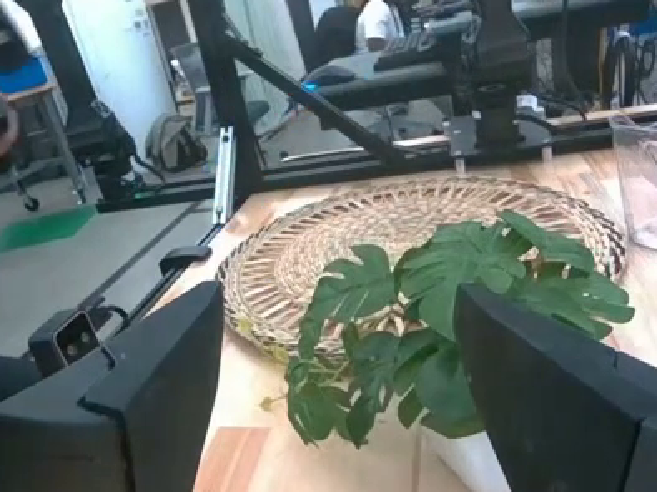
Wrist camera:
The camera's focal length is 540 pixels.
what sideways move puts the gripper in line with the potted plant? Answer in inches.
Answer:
right 3.7 inches
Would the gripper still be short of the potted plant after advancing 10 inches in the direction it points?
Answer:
no
